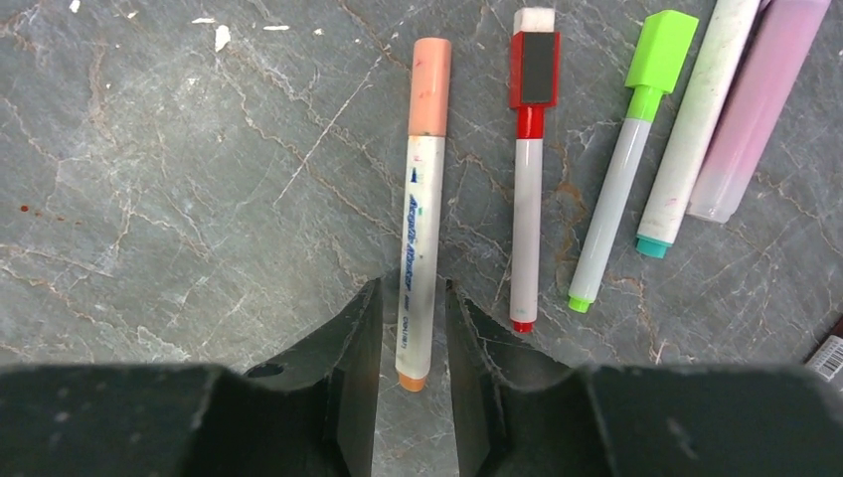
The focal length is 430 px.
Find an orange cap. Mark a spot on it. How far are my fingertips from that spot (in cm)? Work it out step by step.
Where the fingertips would meet: pixel (414, 288), depth ≈ 15.0 cm
Orange cap: pixel (431, 50), depth ≈ 13.4 cm
Forward = object depth - fingertip depth = 13.4 - 15.0 = -1.6 cm
Right of the fingertips ≈ 0.6 cm
Down from the fingertips ≈ -7.6 cm
Total distance = √(forward² + right² + down²) = √((-1.6)² + 0.6² + (-7.6)²) = 7.8 cm
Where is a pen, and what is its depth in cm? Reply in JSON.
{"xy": [668, 29], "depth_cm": 13.9}
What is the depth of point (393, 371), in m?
0.167
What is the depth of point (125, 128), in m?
0.138
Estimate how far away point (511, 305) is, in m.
0.162
